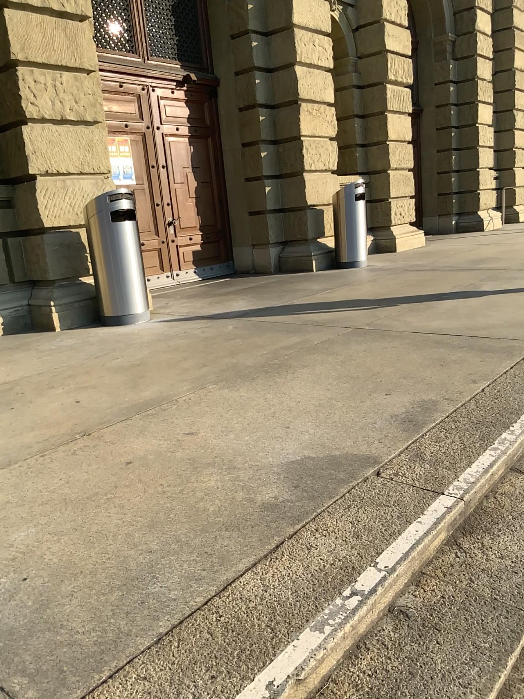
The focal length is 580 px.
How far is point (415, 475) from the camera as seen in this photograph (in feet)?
6.90

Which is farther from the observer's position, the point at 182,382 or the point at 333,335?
the point at 333,335

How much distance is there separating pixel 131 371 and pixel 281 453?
1.67 m

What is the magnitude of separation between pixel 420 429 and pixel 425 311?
2316 mm

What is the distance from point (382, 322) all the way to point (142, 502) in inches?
113

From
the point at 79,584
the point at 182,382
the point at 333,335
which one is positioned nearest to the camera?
the point at 79,584

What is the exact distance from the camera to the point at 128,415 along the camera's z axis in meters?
2.99

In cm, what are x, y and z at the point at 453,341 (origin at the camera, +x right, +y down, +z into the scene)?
(126, 0, 381)

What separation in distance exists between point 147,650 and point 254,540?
49 cm

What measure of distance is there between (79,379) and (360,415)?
1.88 meters

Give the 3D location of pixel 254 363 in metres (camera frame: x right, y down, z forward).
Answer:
(-0.04, 0.14, 3.72)

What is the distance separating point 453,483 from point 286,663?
97 cm

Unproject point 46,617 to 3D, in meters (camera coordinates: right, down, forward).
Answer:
(-0.56, 0.72, 1.51)

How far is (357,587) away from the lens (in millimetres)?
1562

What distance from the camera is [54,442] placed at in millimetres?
2703

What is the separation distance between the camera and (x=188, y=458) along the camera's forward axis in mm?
2424

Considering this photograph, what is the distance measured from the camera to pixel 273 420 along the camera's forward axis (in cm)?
276

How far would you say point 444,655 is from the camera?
1.46 metres

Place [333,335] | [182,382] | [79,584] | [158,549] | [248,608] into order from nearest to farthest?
1. [248,608]
2. [79,584]
3. [158,549]
4. [182,382]
5. [333,335]

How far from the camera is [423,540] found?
1751 millimetres

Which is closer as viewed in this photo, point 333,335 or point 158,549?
point 158,549

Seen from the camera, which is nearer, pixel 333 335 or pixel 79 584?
pixel 79 584

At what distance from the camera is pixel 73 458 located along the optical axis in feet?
8.22
